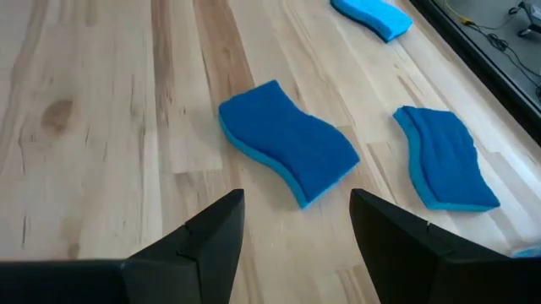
how much further does the gripper need to advance to be level with the blue sponge located at [290, 140]
(in centimeters) Round it. Just the number.
10

